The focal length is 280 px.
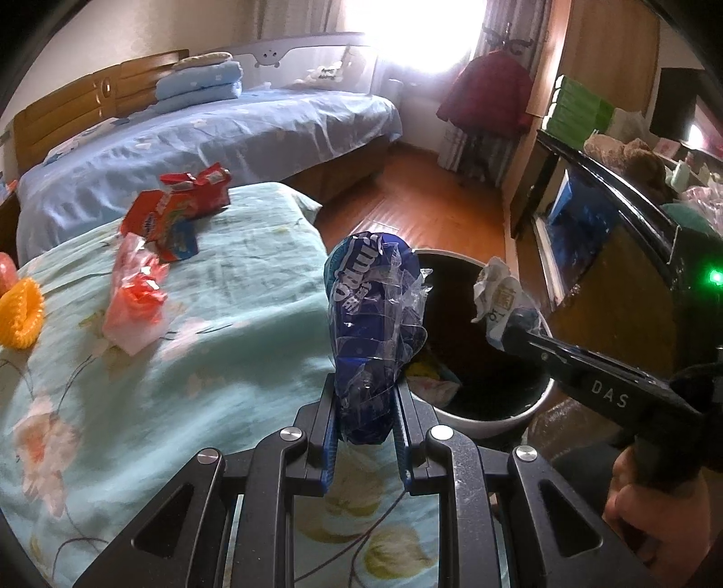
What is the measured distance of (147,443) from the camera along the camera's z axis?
10.6 cm

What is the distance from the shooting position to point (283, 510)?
49 millimetres

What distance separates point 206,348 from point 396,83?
216.7cm

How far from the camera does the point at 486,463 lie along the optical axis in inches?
2.60

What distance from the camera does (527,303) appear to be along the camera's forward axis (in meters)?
0.162

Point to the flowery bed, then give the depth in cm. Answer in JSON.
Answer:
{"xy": [216, 325], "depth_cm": 16.0}

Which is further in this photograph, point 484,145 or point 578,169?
point 484,145

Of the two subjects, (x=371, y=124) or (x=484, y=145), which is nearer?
(x=371, y=124)

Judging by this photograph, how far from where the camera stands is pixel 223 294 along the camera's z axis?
0.612 ft

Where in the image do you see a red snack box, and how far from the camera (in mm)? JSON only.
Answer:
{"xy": [173, 217], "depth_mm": 190}

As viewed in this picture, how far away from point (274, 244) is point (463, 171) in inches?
87.28

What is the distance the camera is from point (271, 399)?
0.141 metres

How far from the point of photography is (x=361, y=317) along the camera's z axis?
0.100 metres

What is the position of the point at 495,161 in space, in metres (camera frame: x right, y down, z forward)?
(1.026, -1.195, 1.829)

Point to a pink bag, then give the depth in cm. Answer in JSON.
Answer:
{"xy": [135, 298], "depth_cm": 12.7}

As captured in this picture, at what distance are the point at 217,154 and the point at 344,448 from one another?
2.006 feet

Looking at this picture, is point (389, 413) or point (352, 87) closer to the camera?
point (389, 413)

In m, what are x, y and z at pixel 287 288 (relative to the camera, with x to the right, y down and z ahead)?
(-0.057, -0.016, 0.196)

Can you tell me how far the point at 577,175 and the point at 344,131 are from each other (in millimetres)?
843

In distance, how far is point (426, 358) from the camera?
0.369 metres

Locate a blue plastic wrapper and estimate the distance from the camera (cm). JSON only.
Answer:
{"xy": [375, 325], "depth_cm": 9.8}
